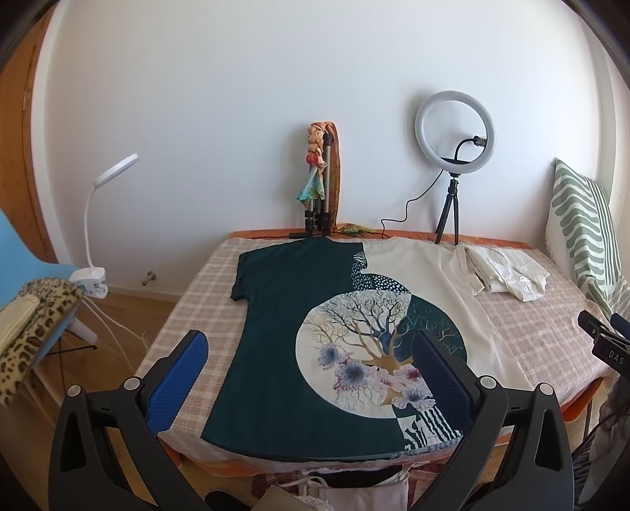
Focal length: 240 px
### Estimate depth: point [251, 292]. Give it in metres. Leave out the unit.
0.471

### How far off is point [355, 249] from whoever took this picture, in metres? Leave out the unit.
0.633

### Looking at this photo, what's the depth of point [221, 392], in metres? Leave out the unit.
0.284

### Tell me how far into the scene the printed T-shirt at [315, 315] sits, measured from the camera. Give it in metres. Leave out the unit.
0.416

